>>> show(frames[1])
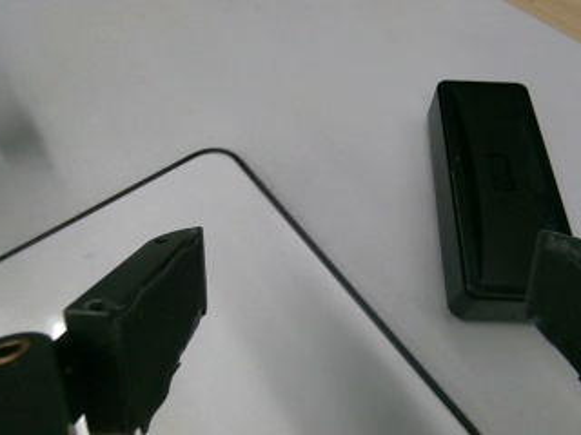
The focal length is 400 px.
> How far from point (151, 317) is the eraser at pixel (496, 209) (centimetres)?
15 cm.
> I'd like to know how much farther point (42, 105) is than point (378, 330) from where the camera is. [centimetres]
10 cm.
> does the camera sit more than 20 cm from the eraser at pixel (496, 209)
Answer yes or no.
No.
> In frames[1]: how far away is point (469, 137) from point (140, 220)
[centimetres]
17 cm.
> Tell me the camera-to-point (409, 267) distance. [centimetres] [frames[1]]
18 cm.
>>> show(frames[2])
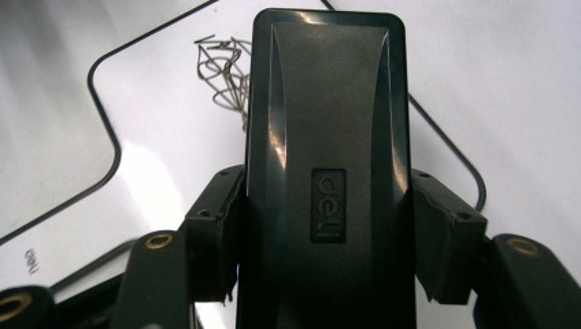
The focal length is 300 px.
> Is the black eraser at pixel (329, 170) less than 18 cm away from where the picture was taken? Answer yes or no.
Yes.
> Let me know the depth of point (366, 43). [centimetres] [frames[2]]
8 cm.
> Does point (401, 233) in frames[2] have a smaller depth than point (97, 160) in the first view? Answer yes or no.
Yes.
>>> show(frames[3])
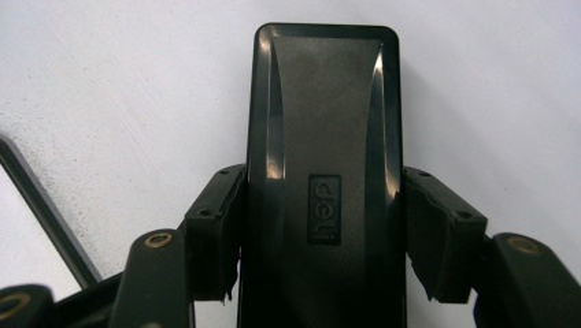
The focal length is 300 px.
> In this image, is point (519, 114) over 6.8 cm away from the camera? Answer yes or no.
Yes.
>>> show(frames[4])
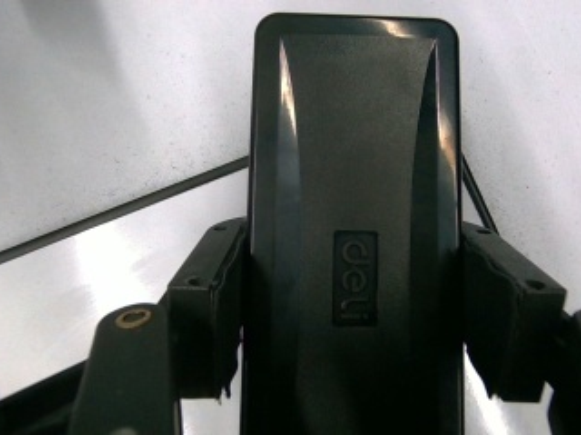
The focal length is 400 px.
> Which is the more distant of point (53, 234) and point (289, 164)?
Point (53, 234).
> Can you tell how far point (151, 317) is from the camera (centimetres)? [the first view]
7 cm.
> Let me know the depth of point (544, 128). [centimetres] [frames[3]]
12 cm.
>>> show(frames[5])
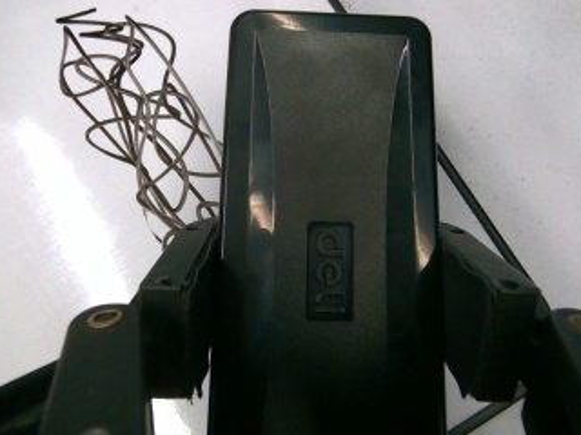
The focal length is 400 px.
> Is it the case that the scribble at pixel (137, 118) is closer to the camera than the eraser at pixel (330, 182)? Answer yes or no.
No.
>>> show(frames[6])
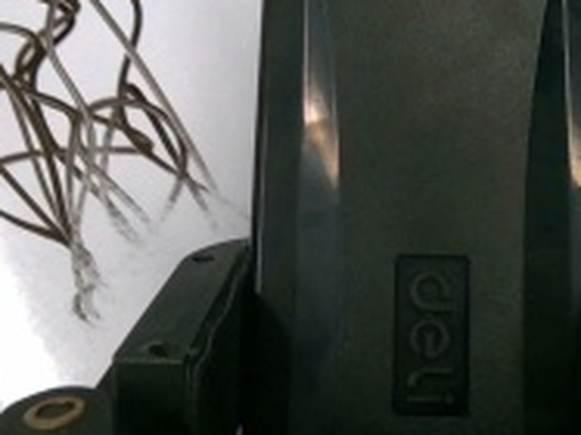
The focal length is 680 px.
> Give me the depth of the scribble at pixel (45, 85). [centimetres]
13 cm.
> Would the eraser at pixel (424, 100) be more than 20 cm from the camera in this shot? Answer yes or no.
No.
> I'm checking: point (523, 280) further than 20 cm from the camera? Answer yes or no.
No.
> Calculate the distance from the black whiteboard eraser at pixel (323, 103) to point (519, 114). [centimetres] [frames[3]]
10 cm.
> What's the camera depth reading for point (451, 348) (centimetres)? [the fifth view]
7 cm.
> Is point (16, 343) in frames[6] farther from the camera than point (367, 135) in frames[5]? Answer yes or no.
Yes.
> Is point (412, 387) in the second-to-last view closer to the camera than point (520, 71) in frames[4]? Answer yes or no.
Yes.
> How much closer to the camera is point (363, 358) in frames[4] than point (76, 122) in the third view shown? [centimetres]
5 cm.
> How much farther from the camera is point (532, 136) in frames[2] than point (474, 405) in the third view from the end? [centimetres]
5 cm.
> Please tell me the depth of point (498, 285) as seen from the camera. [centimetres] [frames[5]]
6 cm.
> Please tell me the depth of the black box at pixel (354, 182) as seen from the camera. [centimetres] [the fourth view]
8 cm.
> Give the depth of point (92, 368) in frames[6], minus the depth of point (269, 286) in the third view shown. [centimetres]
4 cm.
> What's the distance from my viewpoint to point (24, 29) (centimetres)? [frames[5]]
14 cm.
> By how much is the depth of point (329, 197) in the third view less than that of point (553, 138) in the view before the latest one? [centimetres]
6 cm.
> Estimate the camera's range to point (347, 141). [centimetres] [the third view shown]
8 cm.
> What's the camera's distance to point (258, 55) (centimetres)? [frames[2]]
8 cm.
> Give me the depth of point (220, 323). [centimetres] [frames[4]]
7 cm.
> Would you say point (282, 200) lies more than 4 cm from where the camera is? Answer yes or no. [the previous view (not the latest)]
Yes.
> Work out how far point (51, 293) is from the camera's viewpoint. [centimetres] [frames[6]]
12 cm.
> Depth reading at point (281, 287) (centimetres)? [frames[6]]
8 cm.
